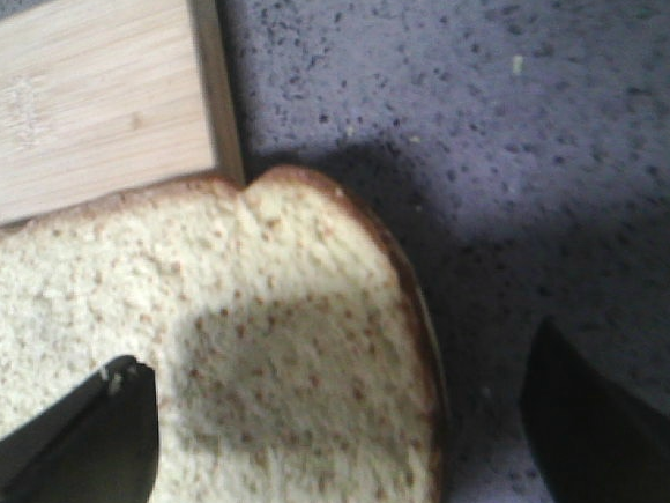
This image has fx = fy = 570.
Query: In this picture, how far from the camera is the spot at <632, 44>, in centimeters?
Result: 13.7 cm.
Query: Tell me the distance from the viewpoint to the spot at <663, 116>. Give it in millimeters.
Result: 135 mm.
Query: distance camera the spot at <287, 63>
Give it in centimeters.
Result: 16.5 cm.
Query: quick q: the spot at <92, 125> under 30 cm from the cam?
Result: Yep.
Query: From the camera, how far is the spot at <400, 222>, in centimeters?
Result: 15.6 cm.
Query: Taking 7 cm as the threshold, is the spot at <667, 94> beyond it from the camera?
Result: Yep.
